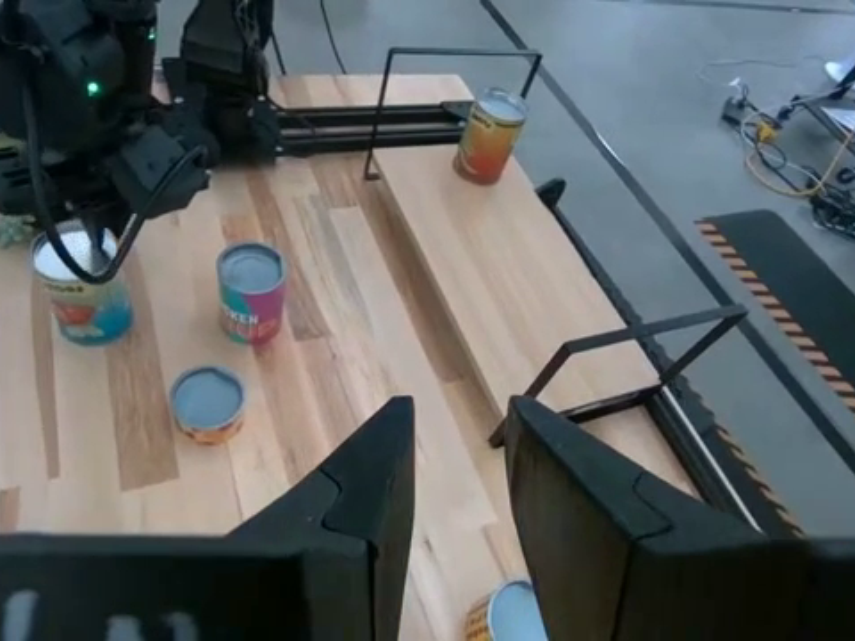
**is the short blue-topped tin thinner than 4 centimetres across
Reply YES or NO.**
NO.

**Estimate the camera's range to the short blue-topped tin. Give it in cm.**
51.5

